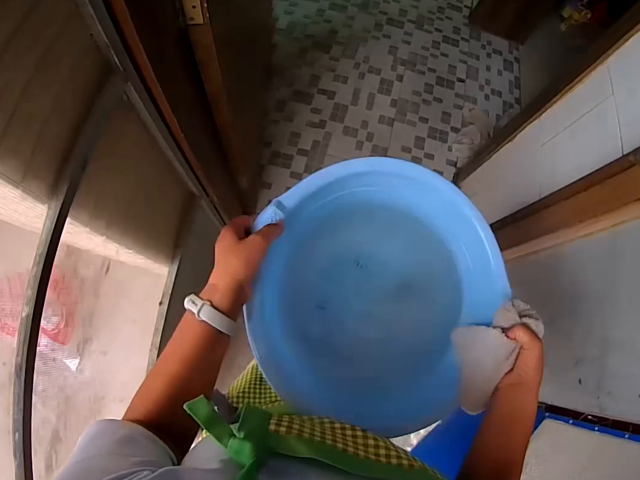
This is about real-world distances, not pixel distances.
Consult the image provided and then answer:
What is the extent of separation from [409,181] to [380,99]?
1.15 metres

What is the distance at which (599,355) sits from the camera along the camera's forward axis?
50.7 cm

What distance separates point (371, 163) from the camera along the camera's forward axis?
0.53 meters

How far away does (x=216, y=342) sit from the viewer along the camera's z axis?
0.38m

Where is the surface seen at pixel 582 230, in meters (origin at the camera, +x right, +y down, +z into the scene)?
(0.494, -0.019, 0.585)

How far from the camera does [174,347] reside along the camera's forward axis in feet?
1.19

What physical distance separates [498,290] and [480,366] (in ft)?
0.42

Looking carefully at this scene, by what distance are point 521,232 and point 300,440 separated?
754 millimetres

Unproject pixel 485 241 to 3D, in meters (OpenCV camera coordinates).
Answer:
(0.245, 0.002, 0.524)

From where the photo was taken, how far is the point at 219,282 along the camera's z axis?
381mm

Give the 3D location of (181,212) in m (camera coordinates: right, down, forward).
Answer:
(-0.314, -0.060, 0.808)

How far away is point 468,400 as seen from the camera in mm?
426

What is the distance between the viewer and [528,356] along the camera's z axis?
40.1 centimetres

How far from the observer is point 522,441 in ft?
1.13

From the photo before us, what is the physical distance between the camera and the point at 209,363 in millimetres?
374
